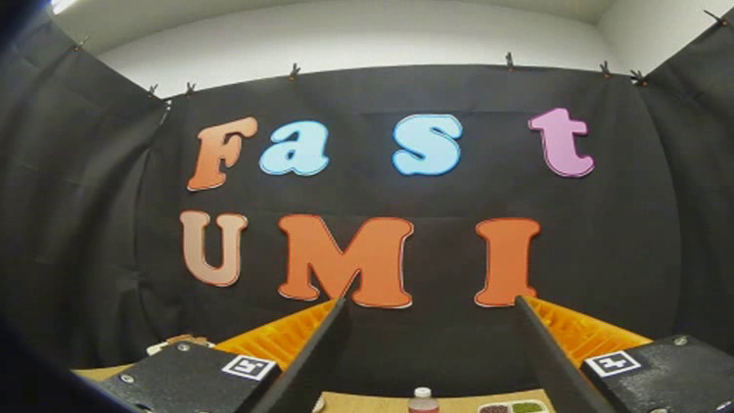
Identify whichever of the spot at pixel (400, 40) and the spot at pixel (624, 104) lies farther from the camera. Answer in a sentence. As for the spot at pixel (400, 40) and the spot at pixel (624, 104), the farther away is the spot at pixel (400, 40).
Depth to the spot at pixel (478, 203), please. No need to be exact. Answer in a sentence. Measured from the camera, the spot at pixel (478, 203) is 69 cm away.
At what distance from the camera does the spot at pixel (241, 271) appear? No need to be exact. Answer in a sentence. Seen from the camera, the spot at pixel (241, 271) lies at a depth of 77 cm.
